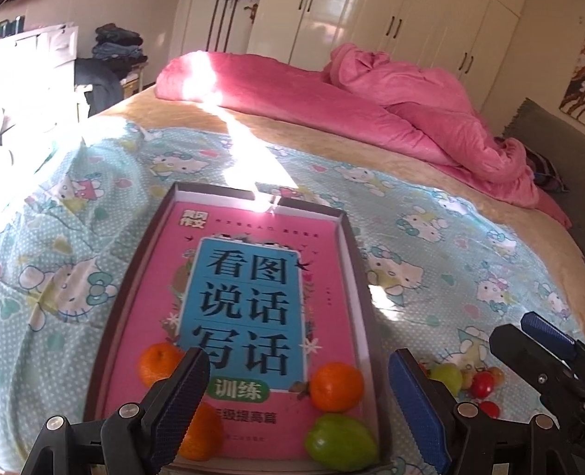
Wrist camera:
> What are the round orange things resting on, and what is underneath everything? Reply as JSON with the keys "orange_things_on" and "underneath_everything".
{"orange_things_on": "a pink cover with Chinese writing", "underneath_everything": "a bed with a pale blue patterned sheet"}
> Q: distance between the spot at pixel [479, 364] and the pink book at [243, 284]?
About 11.7 inches
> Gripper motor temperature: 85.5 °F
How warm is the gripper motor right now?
85.5 °F
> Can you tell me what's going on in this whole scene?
This looks like a bedroom, with a pale blue cartoon-patterned sheet on the bed and a pink duvet bunched up toward the back. A pink cover with Chinese writing has several fruits on it, and a group of smaller fruits lies on the sheet to the right. Dark gripper fingers poke in from the bottom and right, and pale cupboard doors stand behind the bed.
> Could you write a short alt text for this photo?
Black gripper fingers reach over a bed where fruit and a pink book with Chinese writing lie in the sunlight.
